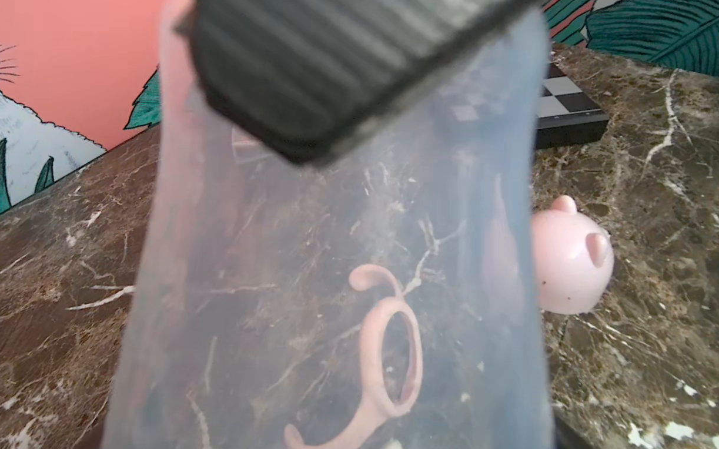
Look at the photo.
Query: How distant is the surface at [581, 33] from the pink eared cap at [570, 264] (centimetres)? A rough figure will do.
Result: 50 centimetres.
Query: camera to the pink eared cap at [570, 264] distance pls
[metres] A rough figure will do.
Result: 0.29 metres.
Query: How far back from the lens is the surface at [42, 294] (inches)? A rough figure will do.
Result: 13 inches.
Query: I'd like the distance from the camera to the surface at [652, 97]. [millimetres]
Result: 478 millimetres.
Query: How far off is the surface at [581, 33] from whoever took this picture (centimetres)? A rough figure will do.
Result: 63 centimetres.
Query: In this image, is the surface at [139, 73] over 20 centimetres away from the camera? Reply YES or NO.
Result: YES.
